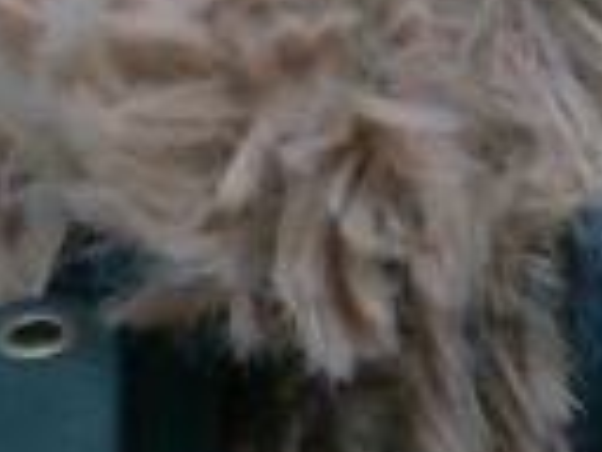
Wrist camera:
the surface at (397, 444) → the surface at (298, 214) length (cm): 2.0
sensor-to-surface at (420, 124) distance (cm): 7.7
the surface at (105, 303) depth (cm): 7.6
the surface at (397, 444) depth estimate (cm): 8.0
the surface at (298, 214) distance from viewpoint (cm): 7.3
